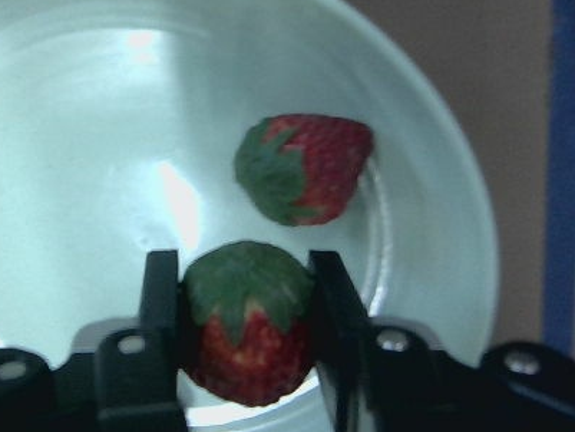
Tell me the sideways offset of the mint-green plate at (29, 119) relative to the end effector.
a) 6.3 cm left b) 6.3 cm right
a
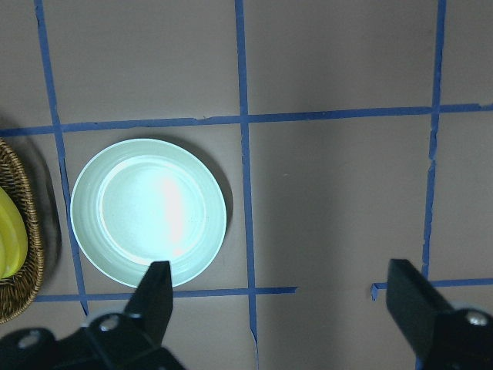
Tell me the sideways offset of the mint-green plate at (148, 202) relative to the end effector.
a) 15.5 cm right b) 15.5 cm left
b
